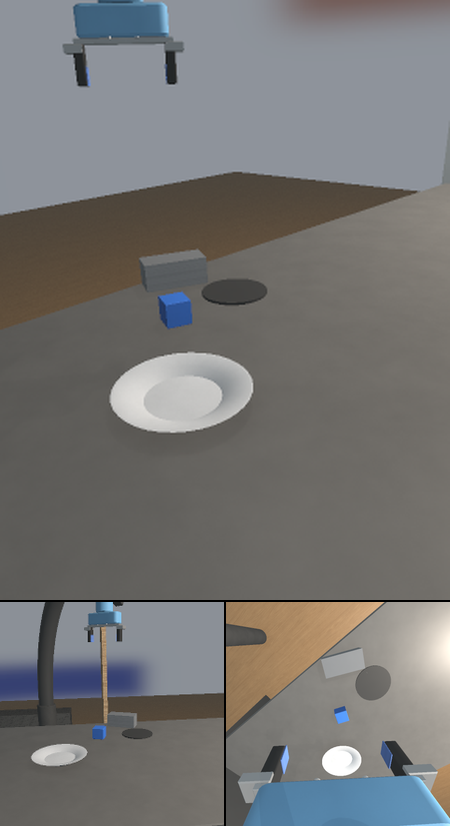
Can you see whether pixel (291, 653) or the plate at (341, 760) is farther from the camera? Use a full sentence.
Comparing pixel (291, 653) with the plate at (341, 760), the object at greater depth is pixel (291, 653).
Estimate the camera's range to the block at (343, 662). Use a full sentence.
The block at (343, 662) lies at roughly 37.2 centimeters from the camera.
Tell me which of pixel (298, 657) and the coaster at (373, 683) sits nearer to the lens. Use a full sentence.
Pixel (298, 657) and the coaster at (373, 683) differ in depth, and the closer of them is the coaster at (373, 683).
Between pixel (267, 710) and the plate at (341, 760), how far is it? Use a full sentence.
A string stretched from the plate at (341, 760) to pixel (267, 710) would measure 31.5 centimeters.
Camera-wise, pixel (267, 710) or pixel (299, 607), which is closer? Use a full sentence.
Of pixel (299, 607) and pixel (267, 710), the one nearer the lens is pixel (267, 710).
